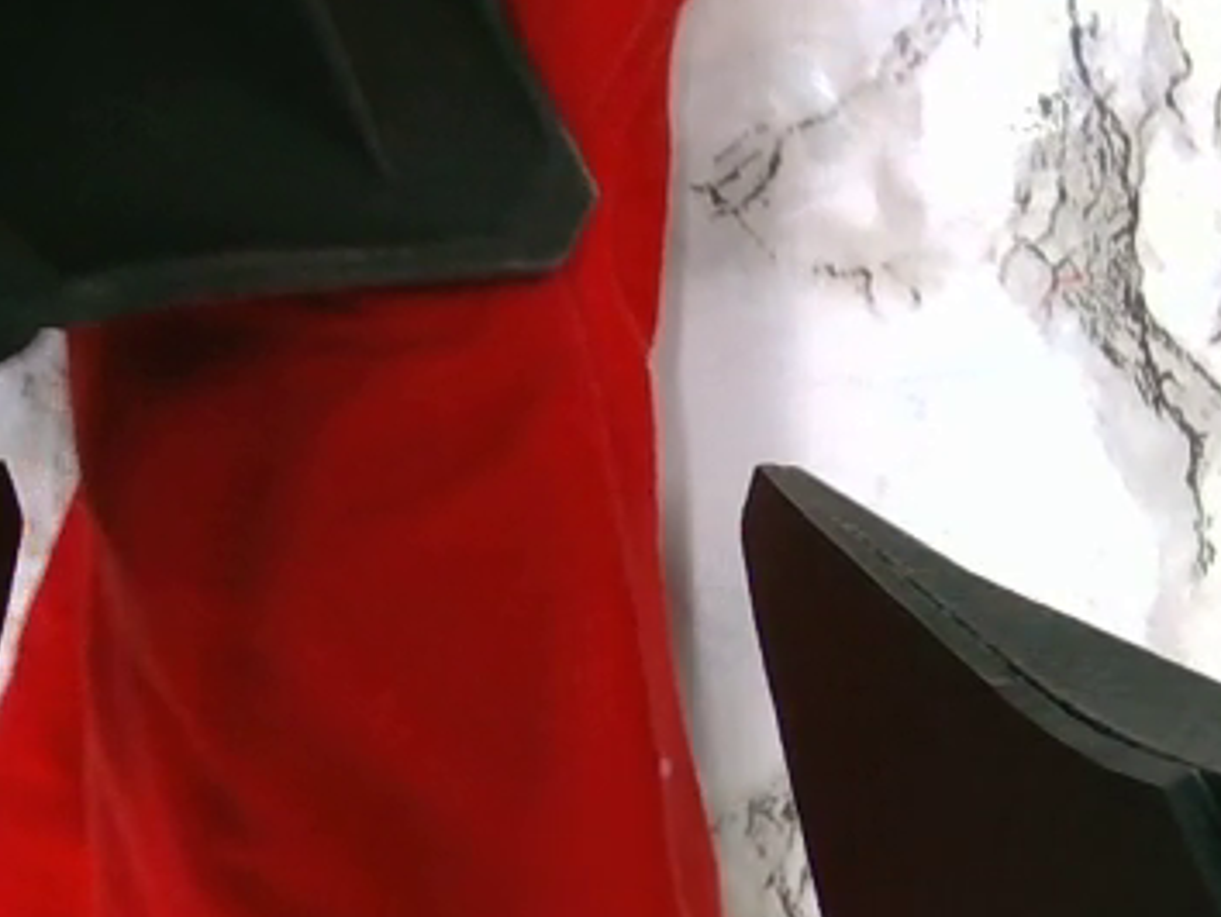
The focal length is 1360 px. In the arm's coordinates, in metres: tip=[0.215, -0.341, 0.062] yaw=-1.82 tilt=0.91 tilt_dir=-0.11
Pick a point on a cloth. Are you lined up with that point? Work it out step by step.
Cloth: pixel (329, 856)
Going straight down, the gripper lands at: (368, 500)
Error right in the image ≈ -0.002 m
Error up in the image ≈ -0.034 m
Image right, in the arm's axes = (cos(yaw), sin(yaw)) = (cos(-1.82), sin(-1.82)) = (-0.247, -0.969)
Image up, in the arm's axes = (-sin(yaw), cos(yaw)) = (0.969, -0.247)
Move = error right · image right + error up · image up = -0.002 · (-0.247, -0.969) + (-0.034) · (0.969, -0.247) = (-0.032, 0.010) m
New position = tip + move = (0.215, -0.341) + (-0.032, 0.010) = (0.183, -0.331) m
Distance to move = √((-0.032)² + 0.010²) = 0.034 m
Lined up (within 0.02 m)? 0.034 ≥ 0.02, so no
